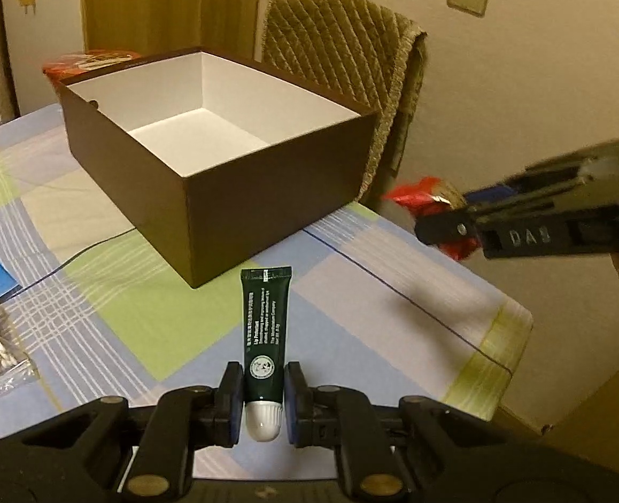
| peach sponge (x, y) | No peach sponge in this image |
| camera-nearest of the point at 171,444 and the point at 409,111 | The point at 171,444 |
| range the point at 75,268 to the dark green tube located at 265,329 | 0.29 m |
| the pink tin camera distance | No pink tin in this image |
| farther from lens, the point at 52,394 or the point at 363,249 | The point at 363,249 |
